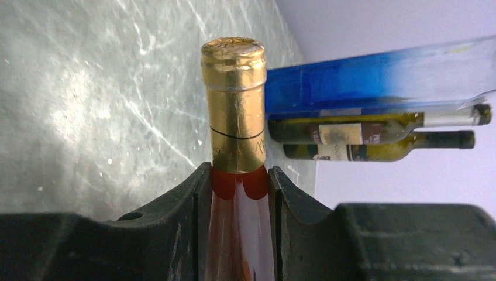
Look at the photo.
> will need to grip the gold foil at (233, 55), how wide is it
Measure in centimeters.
2.5 centimeters.
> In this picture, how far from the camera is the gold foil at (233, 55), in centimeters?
9.9 centimeters.
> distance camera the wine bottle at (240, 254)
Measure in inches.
5.0 inches.
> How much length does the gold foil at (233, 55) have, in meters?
0.064 meters.
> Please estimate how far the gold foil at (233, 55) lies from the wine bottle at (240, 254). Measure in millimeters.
95 millimeters.
